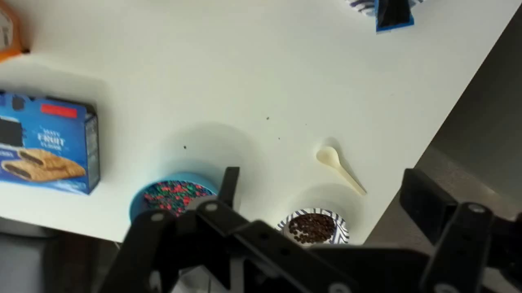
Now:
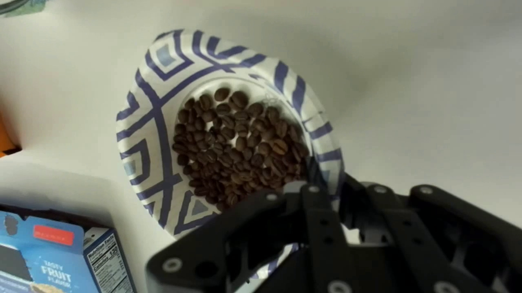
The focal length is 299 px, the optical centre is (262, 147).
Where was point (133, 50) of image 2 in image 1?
[147, 7]
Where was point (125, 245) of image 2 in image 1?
[101, 129]
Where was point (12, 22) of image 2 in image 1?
out of view
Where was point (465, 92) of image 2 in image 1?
[291, 58]
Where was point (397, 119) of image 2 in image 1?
[268, 65]
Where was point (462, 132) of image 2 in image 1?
[289, 73]
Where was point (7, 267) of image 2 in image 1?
[2, 135]
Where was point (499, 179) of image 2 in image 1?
[299, 93]
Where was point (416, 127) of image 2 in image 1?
[275, 69]
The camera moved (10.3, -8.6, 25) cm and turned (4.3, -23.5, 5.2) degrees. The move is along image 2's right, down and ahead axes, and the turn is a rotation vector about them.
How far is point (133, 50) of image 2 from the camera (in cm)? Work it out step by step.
In image 1: (147, 7)
Lens distortion: small
Without the rotation = (147, 7) rotated by (-4.3, 23.5, -5.2) degrees = (266, 47)
Shift in x = 266 - 133 = 133 px
Pixels from centre = 266 - 262 = 4 px
Depth = (focal length * move right - pixels from centre * move ahead) / shift = (299 * 10.3 - 4 * 25) / 133 = (3079.7 - 100) / 133 = 2979.7 / 133 = 22.4 cm
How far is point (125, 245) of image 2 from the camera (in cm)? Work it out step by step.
In image 1: (101, 129)
Lens distortion: small
Without the rotation = (101, 129) rotated by (-4.3, 23.5, -5.2) degrees = (237, 160)
Shift in x = 237 - 125 = 112 px
Pixels from centre = 237 - 262 = -25 px
Depth = (focal length * move right - pixels from centre * move ahead) / shift = (299 * 10.3 - (-25) * 25) / 112 = (3079.7 - (-625)) / 112 = 3704.7 / 112 = 33.1 cm
